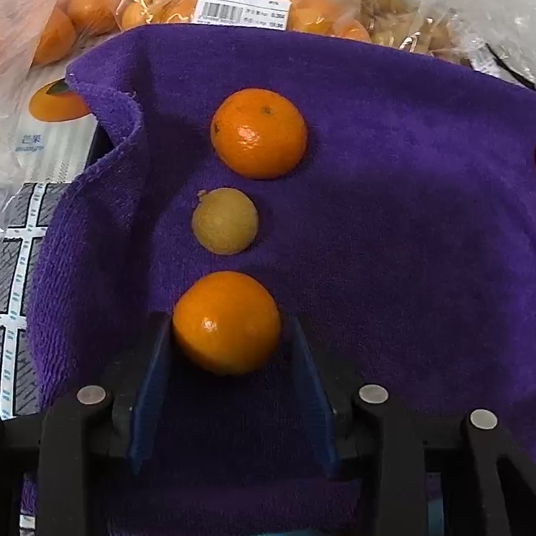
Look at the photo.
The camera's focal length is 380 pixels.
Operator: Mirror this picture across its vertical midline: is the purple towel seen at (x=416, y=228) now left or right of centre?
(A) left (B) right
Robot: (A) left
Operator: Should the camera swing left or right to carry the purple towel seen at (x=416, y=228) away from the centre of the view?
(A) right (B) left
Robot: (B) left
